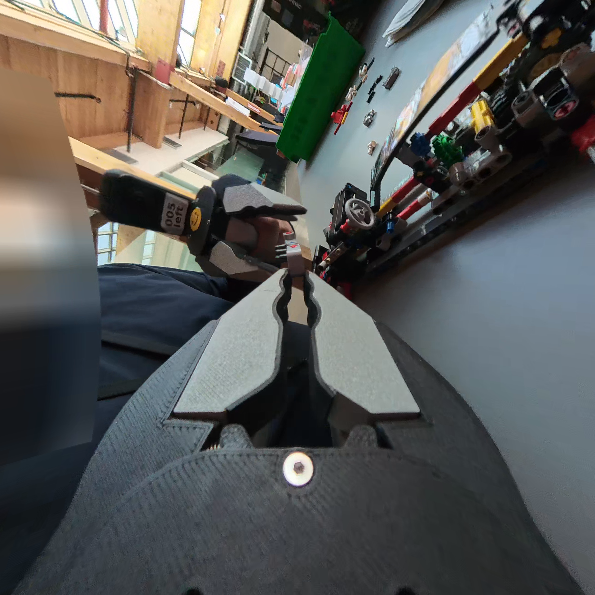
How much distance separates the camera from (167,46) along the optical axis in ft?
13.548

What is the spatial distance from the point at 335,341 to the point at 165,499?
0.059 metres

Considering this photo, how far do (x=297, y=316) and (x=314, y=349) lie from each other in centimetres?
120.1

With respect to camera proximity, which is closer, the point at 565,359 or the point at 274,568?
the point at 274,568

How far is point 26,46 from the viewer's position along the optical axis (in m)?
2.600

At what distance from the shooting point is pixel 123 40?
4116 millimetres

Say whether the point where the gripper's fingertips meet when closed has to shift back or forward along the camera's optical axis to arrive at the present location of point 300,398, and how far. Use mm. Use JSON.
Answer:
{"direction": "forward", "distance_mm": 101}

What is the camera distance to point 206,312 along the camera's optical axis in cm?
34.2

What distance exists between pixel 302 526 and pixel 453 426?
4.3 cm

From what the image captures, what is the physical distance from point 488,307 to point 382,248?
0.278ft

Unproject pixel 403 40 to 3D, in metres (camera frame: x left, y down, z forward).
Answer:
(-0.152, -0.371, 0.359)

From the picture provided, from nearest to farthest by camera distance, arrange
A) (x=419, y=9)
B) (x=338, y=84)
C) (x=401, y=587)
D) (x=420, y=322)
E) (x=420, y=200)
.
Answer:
(x=401, y=587), (x=420, y=322), (x=420, y=200), (x=419, y=9), (x=338, y=84)

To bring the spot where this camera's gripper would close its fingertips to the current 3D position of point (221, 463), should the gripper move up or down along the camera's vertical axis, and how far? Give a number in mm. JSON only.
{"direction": "down", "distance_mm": 48}

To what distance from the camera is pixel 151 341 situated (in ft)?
0.907

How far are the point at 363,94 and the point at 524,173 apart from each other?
449 mm

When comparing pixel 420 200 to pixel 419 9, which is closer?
pixel 420 200

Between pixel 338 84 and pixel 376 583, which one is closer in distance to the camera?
pixel 376 583

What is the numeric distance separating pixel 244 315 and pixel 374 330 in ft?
0.164

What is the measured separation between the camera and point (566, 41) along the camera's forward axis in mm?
102

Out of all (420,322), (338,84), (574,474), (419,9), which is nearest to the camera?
(574,474)

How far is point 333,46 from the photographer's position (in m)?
0.546

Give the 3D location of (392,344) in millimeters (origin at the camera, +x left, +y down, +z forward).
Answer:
(-33, 16, 86)

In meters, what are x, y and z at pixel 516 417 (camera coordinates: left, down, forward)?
(-0.081, 0.044, 0.092)

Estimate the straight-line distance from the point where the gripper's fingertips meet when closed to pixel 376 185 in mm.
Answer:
80

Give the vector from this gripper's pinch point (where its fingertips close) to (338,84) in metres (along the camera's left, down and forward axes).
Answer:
(-0.099, -0.496, 0.444)

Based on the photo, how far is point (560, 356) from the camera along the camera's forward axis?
0.286 feet

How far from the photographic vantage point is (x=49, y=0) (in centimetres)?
311.2
